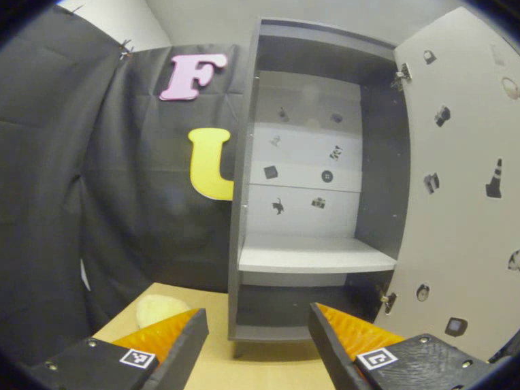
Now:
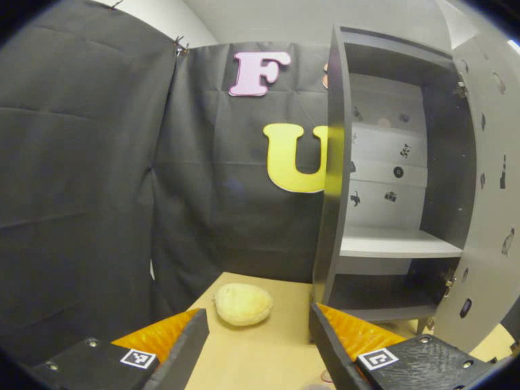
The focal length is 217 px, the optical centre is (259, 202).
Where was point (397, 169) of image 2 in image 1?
[326, 173]
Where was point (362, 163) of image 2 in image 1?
[285, 168]
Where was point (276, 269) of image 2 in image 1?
[203, 281]
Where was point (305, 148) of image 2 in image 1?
[229, 153]
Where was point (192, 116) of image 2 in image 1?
[123, 121]
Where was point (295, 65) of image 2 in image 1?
[231, 66]
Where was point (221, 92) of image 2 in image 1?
[152, 97]
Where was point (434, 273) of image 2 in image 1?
[371, 288]
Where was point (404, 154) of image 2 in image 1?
[335, 157]
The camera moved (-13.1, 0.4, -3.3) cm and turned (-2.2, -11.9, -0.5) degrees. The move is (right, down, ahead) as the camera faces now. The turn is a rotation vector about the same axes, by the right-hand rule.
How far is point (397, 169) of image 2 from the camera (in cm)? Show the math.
In image 1: (326, 173)
Lens distortion: too large to triangulate
Depth: about 62.8 cm
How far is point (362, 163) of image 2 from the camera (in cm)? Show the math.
In image 1: (285, 168)
Lens distortion: too large to triangulate
Depth: about 65.3 cm
